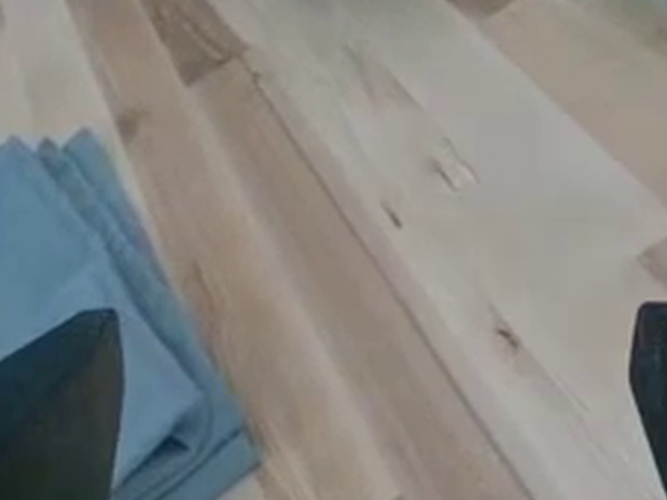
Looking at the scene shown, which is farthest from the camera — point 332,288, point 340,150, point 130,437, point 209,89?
point 209,89

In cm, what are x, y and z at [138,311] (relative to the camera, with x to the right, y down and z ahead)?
(-7.9, 2.5, 38.6)

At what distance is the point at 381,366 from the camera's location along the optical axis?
13.92 inches

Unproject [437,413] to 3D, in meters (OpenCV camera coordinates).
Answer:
(0.035, 0.056, 0.334)

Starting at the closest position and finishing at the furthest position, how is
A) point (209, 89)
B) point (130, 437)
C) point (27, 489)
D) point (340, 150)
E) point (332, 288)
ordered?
1. point (27, 489)
2. point (130, 437)
3. point (332, 288)
4. point (340, 150)
5. point (209, 89)

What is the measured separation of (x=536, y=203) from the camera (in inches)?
14.49

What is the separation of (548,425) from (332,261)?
115mm

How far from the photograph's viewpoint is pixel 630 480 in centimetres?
29.6

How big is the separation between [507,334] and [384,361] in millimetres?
46

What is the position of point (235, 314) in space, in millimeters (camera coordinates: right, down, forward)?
(-41, 26, 395)

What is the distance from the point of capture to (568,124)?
15.09 inches

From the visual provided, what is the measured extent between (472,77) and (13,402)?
1.191 ft

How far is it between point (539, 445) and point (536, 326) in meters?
0.044

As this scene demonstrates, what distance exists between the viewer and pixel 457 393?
1.101ft

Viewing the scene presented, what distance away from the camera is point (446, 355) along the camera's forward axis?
345 millimetres

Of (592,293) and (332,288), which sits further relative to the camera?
(332,288)

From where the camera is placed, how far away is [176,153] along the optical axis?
18.56 inches

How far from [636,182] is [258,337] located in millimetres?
157

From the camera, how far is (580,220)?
1.168ft

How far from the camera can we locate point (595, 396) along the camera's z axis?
1.036ft

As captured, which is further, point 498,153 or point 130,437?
point 498,153

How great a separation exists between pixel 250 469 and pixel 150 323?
2.84 inches

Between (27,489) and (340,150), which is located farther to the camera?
(340,150)
